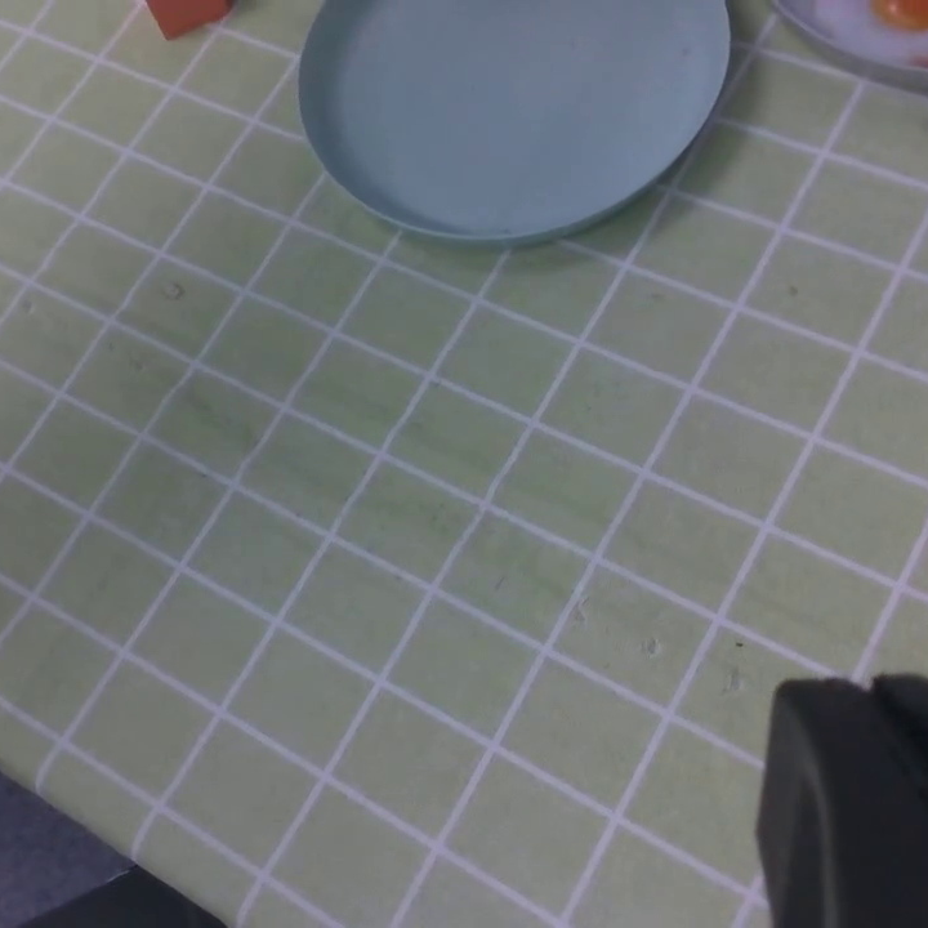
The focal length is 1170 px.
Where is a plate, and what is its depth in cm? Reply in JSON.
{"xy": [499, 111], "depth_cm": 52.2}
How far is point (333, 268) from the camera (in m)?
0.511
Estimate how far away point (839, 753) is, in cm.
9.4
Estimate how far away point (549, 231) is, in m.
0.482
